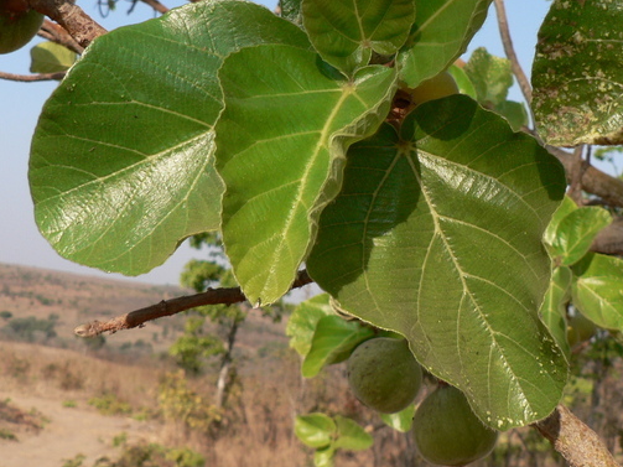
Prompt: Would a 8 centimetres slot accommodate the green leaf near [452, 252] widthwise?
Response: no

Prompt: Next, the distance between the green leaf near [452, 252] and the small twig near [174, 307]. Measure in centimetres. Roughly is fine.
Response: 17 centimetres

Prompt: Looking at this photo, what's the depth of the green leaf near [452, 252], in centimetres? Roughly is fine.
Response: 56 centimetres

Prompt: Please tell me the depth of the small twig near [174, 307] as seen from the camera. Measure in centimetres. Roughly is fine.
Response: 58 centimetres

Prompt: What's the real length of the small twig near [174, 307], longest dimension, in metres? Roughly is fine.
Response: 0.14 metres

